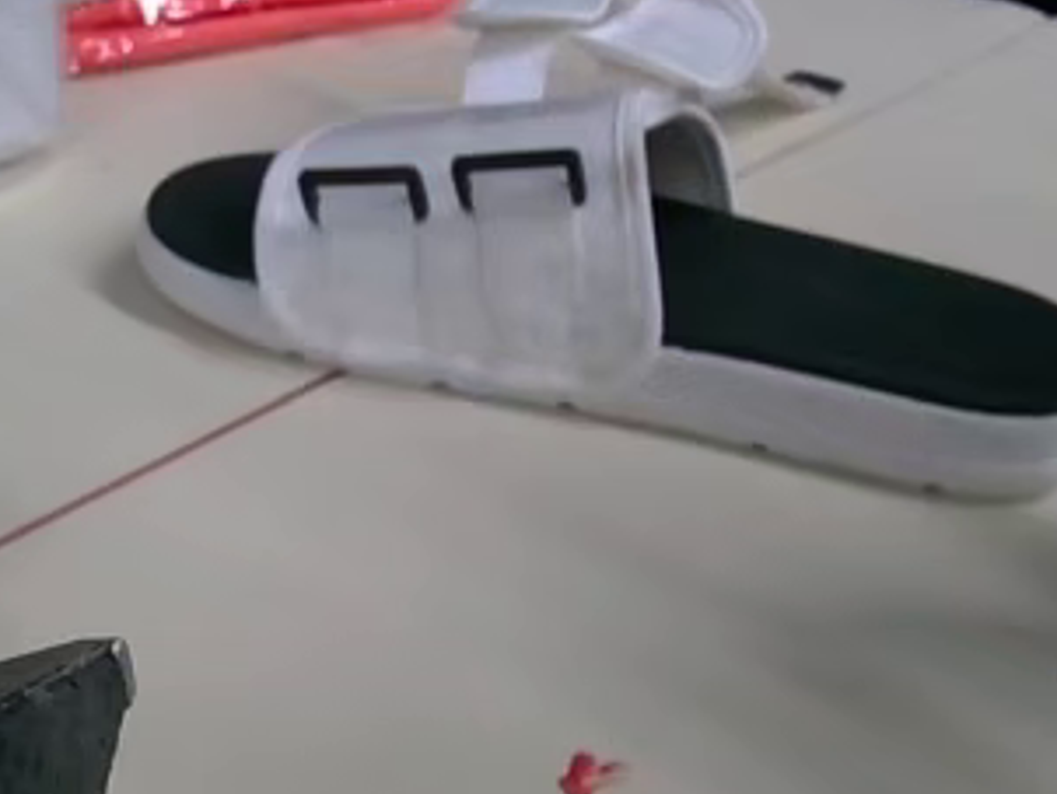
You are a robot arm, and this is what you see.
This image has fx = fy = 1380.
> To help a person at the camera spot the wide white strap at (439, 246), should I tell them it's left or right of the black footbed at (936, 316)?
left
> If tape were laid horizontally from the left edge of the picture, which would it reach using less tape, the black footbed at (936, 316) or the wide white strap at (439, 246)?
the wide white strap
